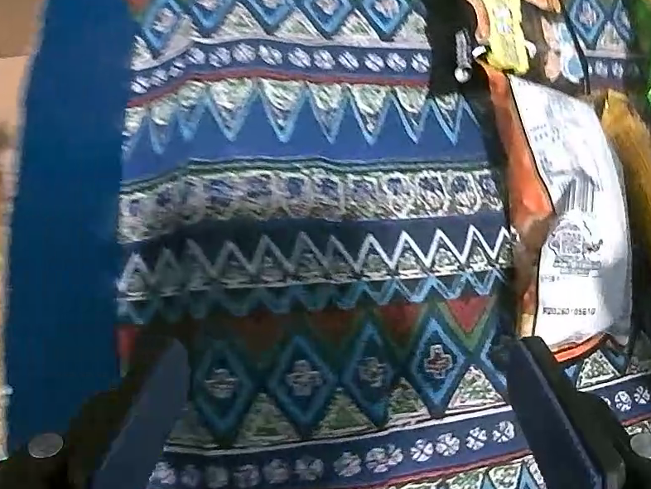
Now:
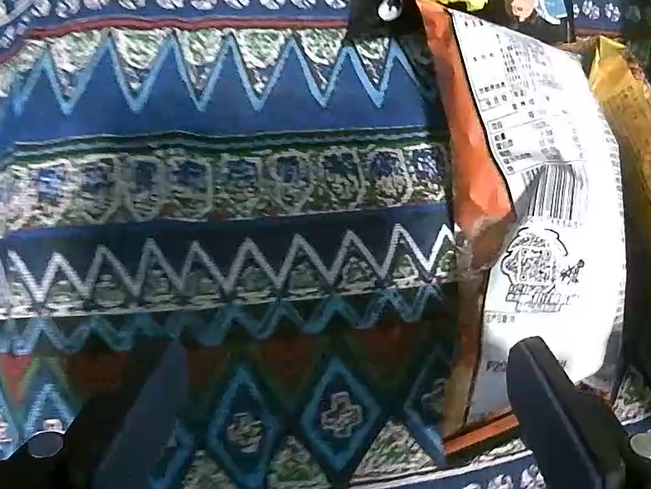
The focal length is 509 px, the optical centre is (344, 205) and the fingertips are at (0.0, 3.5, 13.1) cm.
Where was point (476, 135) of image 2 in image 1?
[527, 160]
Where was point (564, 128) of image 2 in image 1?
[585, 153]
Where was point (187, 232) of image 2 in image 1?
[328, 228]
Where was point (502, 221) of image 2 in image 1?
[546, 218]
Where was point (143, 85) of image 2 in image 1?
[287, 122]
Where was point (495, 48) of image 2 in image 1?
[539, 100]
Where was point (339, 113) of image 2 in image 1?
[427, 148]
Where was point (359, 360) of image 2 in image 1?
[449, 321]
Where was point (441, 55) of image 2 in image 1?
[501, 105]
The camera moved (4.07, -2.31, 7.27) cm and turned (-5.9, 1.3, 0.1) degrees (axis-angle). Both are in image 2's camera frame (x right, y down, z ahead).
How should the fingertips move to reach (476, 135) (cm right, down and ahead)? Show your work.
Match in image 1: (527, 160)
Lens distortion: too large to triangulate
Depth by eye ≈ 16.1 cm
Right of the camera ≈ 4.3 cm
Down from the camera ≈ -2.3 cm
Offset = (right, down, depth) - fingertips = (4.3, -2.3, 16.1) - (0.0, 3.5, 13.1) = (4.3, -5.8, 3.0) cm
Between the fingers? no
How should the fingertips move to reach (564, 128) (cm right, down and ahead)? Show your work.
Match in image 1: (585, 153)
Lens distortion: noticeable, but triangulation still works here
Corrected for the turn = (585, 153) rotated by (5.9, -1.3, -0.1) degrees = (575, 100)
Parallax in y = 100 - 128 = -28 px
Pixels from centre = 100 - 205 = -105 px
Depth = (focal length * move down - pixels from centre * move ahead) / parallax = (509 * (-2.31) - (-105) * 7.27) / (-28) = (-1175.79 - (-763.35)) / (-28) = -412.44 / (-28) = 14.7 cm
Right of the camera ≈ 6.8 cm
Down from the camera ≈ -2.4 cm
Offset = (right, down, depth) - fingertips = (6.8, -2.4, 14.7) - (0.0, 3.5, 13.1) = (6.8, -5.9, 1.6) cm
Between the fingers? no
